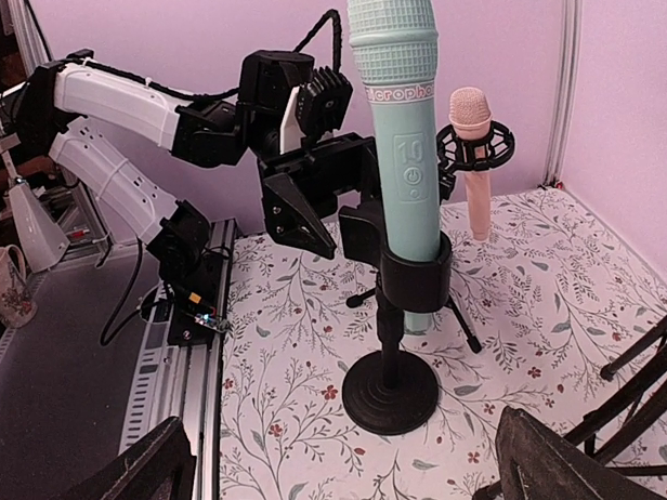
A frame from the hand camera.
How far away does the point at (83, 365) sit from the point where this was shot? No need to be exact. Tell me briefly. -> About 18 in from the camera.
Are the camera and the point at (117, 136) separated by more than 55 in? -> no
Range to the point at (130, 171)? No need to be exact. Tell me briefly. -> Around 17 in.
Going by depth from the camera, is the point at (30, 381) the nearer one relative to the point at (183, 433)? -> no
